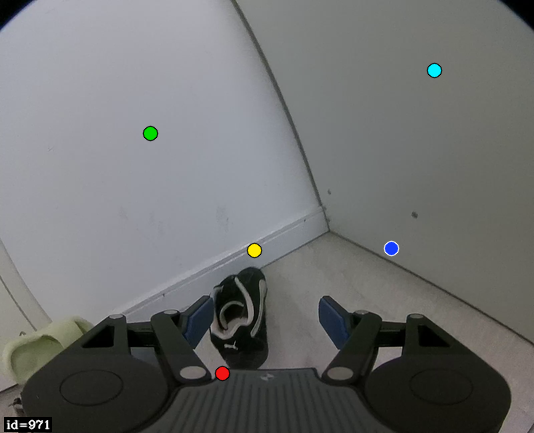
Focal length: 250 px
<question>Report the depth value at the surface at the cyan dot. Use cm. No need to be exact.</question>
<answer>around 18 centimetres</answer>
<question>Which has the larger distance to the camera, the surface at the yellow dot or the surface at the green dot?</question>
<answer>the surface at the yellow dot</answer>
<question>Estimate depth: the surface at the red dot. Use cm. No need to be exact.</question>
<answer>around 6 centimetres</answer>
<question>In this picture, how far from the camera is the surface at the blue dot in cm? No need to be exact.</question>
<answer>around 41 centimetres</answer>
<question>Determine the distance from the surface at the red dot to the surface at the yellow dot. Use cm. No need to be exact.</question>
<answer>around 50 centimetres</answer>
